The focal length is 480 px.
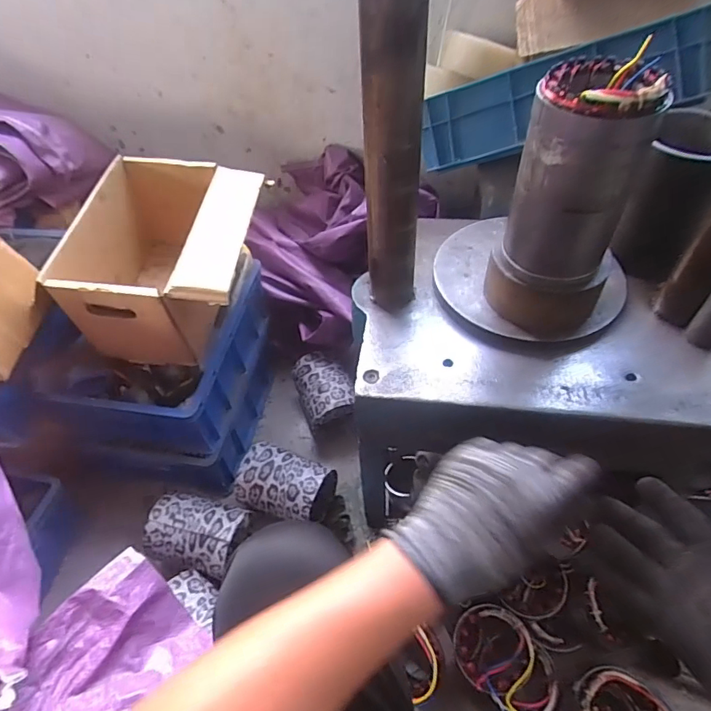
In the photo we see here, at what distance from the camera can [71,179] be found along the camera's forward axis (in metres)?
1.01

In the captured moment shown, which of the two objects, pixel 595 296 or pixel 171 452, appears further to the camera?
pixel 171 452

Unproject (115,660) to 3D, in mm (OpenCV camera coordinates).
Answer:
(-268, 340, 532)

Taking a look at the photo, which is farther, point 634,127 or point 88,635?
point 88,635

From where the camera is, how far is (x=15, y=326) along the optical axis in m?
0.74

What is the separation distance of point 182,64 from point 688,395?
1.17m

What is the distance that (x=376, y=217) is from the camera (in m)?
0.59

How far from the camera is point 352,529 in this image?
0.92 metres

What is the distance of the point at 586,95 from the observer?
428 mm

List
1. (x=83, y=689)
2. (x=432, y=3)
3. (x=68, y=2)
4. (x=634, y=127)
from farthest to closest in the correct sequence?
(x=68, y=2) > (x=432, y=3) > (x=83, y=689) > (x=634, y=127)

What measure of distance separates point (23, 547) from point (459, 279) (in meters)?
0.66

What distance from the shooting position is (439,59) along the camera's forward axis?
896mm

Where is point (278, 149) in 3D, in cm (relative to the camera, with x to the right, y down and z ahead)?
(-19.0, -51.0, 118.1)

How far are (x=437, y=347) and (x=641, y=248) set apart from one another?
31.5 centimetres

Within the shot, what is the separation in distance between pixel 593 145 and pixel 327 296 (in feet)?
2.06

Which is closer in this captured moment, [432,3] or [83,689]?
[83,689]

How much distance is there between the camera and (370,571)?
0.35 m

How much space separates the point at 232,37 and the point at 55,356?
76.0 centimetres

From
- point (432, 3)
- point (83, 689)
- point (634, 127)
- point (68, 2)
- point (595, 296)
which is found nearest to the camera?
point (634, 127)

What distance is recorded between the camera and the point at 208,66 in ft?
3.50

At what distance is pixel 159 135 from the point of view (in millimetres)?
1201

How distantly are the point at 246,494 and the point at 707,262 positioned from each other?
2.646 feet

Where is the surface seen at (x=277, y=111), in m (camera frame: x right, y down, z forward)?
(-0.185, -0.577, 1.123)
